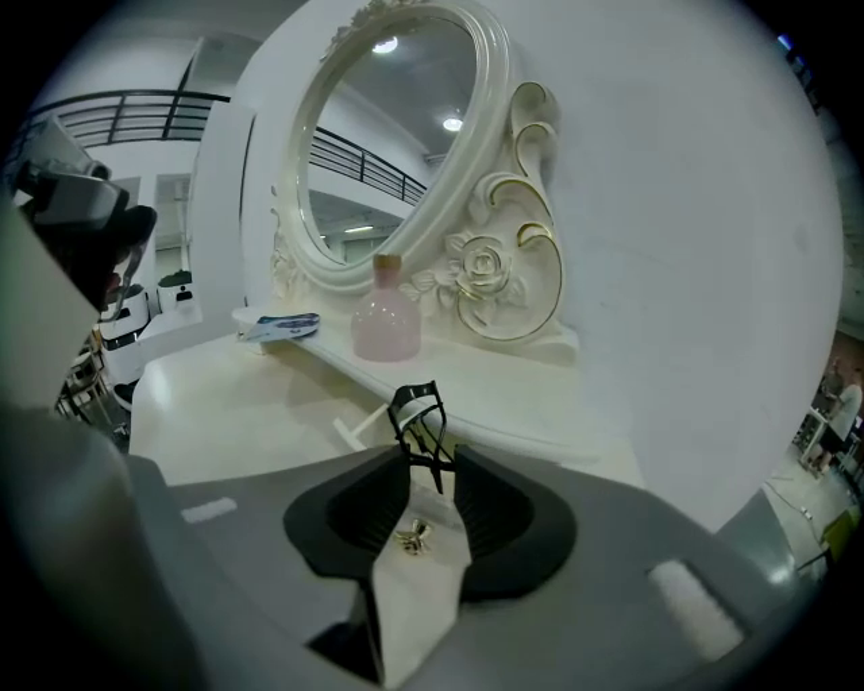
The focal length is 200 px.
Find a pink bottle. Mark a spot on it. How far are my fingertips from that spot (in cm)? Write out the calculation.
Where the fingertips would meet: pixel (419, 440), depth: about 10.7 cm
Pink bottle: pixel (385, 317), depth: about 19.6 cm
Ahead = object depth - fingertip depth = 19.6 - 10.7 = 8.9 cm
Right of the fingertips: about -3.9 cm
Down from the fingertips: about -7.9 cm
Distance = sqrt(ahead^2 + right^2 + down^2) = sqrt(8.9^2 + (-3.9)^2 + (-7.9)^2) = 12.5 cm
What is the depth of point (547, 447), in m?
0.109
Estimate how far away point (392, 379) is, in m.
0.176
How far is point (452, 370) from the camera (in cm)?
19.7
